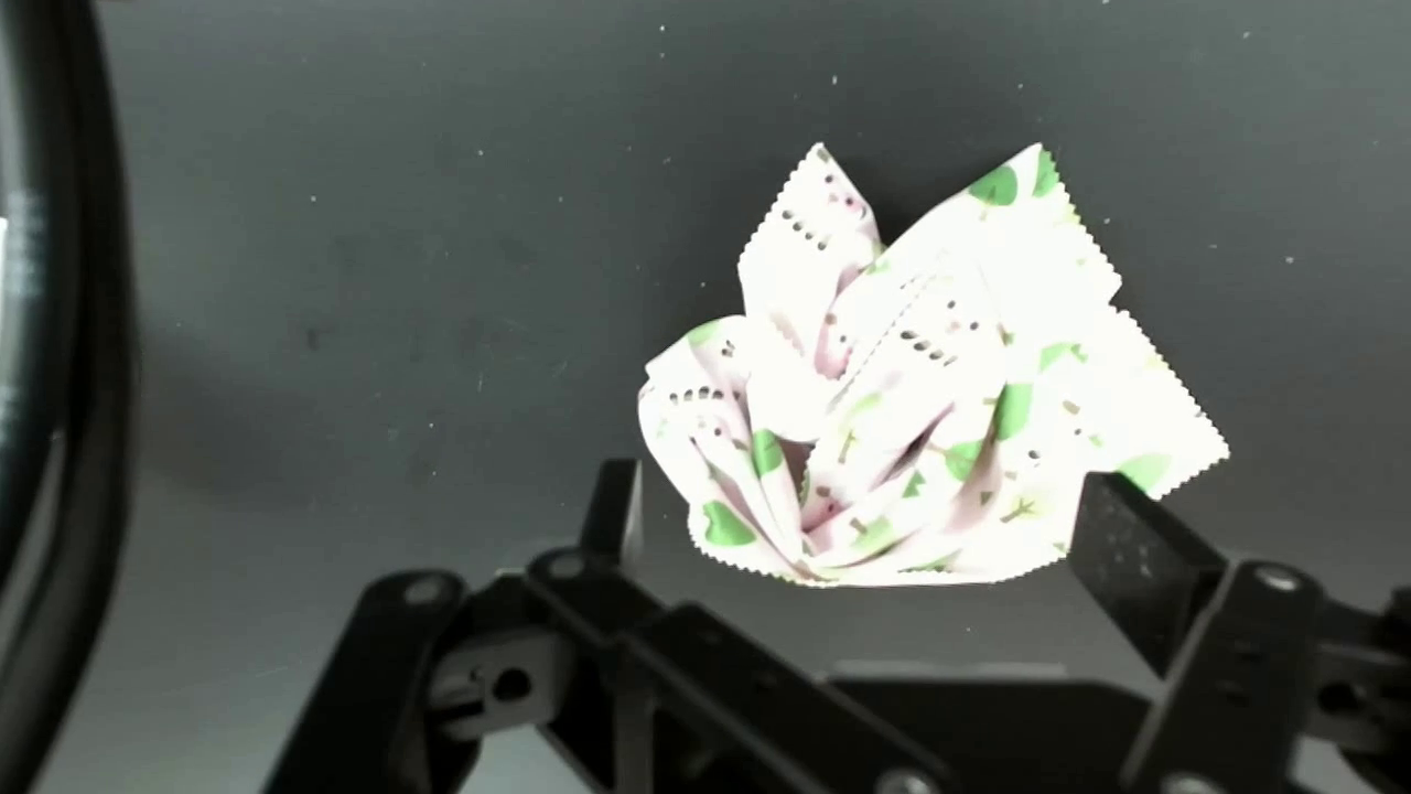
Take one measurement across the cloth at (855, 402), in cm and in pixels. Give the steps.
True span ≈ 13.8 cm
Opposite edges: (689, 503), (1101, 253)
Span in pixels = √((1101 - 689)² + (503 - 253)²) = 482 px
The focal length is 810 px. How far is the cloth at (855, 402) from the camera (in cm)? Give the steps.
Distance = focal length · true span / span in pixels = 810 · 13.8 / 482 = 23.2 cm
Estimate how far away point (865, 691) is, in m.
0.091
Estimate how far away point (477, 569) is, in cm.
33.2
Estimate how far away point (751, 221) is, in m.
0.251
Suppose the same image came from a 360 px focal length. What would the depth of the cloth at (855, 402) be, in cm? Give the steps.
Distance = focal length · true span / span in pixels = 360 · 13.8 / 482 = 10.3 cm
